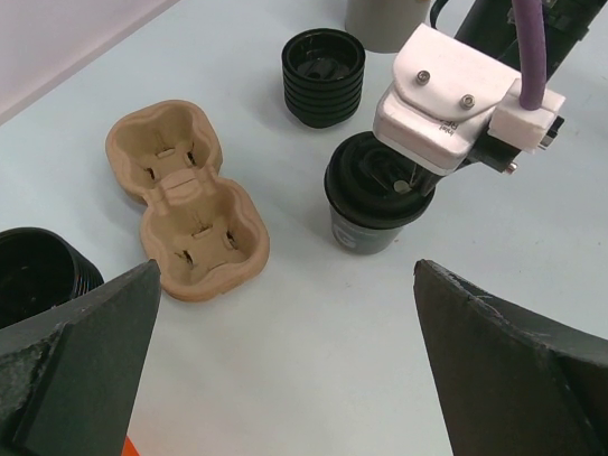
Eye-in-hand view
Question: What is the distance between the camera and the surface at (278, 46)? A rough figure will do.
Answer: 58 cm

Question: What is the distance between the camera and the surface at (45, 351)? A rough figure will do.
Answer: 8 cm

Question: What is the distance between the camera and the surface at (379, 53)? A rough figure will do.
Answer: 57 cm

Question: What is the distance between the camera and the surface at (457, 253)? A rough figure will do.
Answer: 45 cm

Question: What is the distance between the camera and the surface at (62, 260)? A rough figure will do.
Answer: 33 cm

